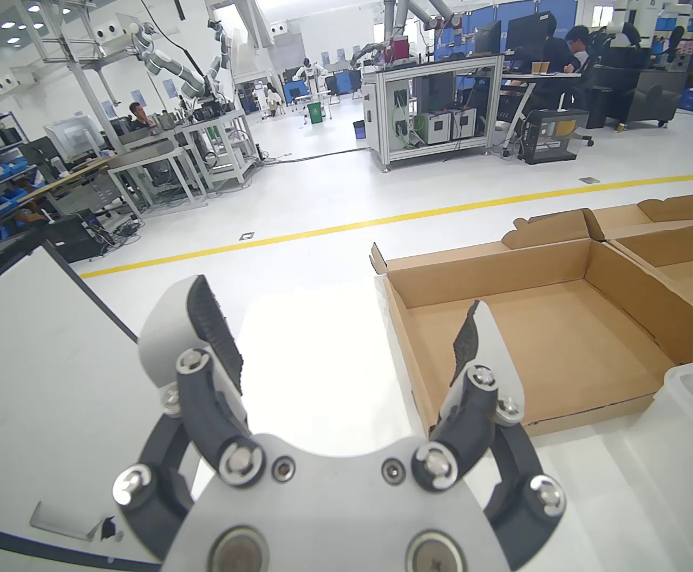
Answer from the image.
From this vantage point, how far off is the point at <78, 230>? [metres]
Approximately 2.502 metres.
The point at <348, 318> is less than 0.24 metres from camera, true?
no
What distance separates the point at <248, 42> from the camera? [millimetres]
Estimated at 4571 millimetres.
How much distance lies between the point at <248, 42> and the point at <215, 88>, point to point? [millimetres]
2389 millimetres
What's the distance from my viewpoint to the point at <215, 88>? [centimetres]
I'd estimate 325.6 centimetres.
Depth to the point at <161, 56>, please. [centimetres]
About 244.8 centimetres.
